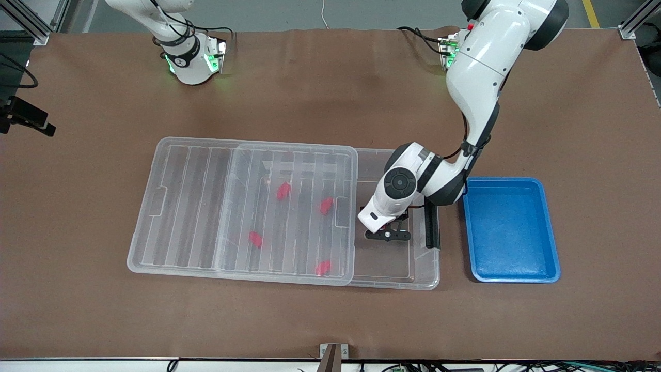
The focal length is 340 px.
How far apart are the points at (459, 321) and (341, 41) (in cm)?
108.0
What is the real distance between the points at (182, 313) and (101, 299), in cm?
25.3
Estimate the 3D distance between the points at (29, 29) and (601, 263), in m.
2.206
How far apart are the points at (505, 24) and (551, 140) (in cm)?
73.2
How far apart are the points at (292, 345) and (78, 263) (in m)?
0.720
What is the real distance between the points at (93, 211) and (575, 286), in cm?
153.6
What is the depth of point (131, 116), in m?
1.262
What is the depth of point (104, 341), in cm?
98.5
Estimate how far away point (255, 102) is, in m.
1.274
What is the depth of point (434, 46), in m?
1.328
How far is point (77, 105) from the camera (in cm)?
127.8
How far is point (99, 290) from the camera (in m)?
1.040
